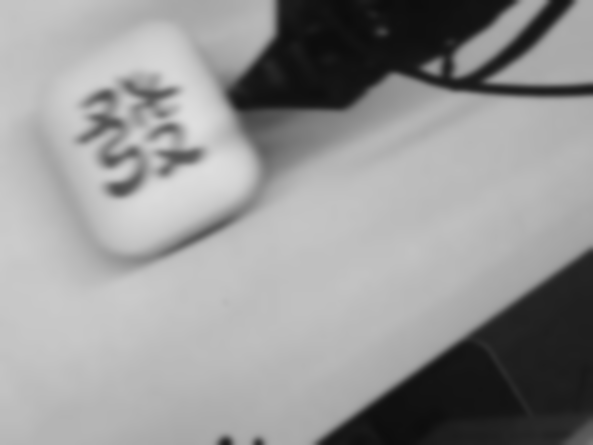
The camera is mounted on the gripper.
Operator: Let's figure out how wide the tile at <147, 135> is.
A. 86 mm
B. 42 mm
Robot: A
